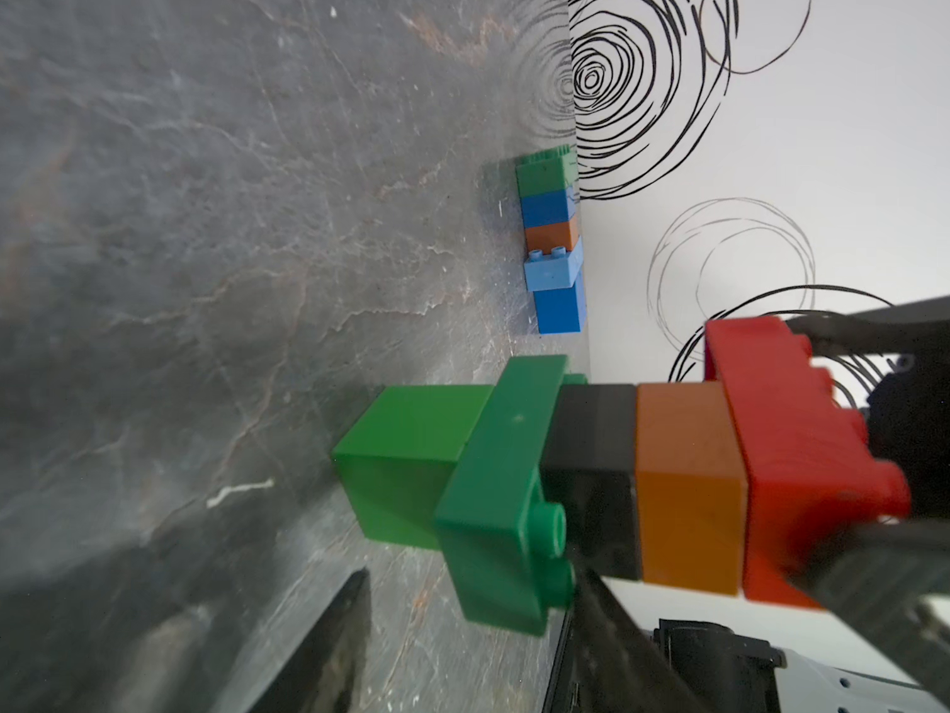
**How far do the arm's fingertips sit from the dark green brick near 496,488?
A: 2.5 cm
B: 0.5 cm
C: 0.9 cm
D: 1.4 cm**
A: 2.5 cm

